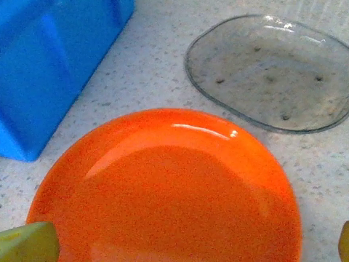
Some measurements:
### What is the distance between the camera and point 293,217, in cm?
Approximately 15.4 centimeters.

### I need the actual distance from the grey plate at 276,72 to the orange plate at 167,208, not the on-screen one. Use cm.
Approximately 16.4 centimeters.

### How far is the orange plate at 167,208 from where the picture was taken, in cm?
Approximately 17.6 centimeters.

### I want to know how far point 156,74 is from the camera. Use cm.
Approximately 26.0 centimeters.

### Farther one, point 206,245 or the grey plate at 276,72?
The grey plate at 276,72.

